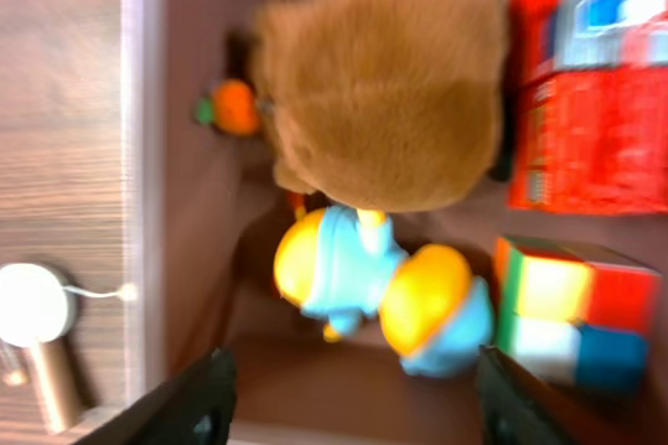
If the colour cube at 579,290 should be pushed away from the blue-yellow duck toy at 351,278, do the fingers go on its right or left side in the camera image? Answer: Left
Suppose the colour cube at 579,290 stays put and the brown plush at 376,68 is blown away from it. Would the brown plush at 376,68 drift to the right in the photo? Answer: No
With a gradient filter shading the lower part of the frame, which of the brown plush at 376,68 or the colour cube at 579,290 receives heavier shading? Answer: The colour cube
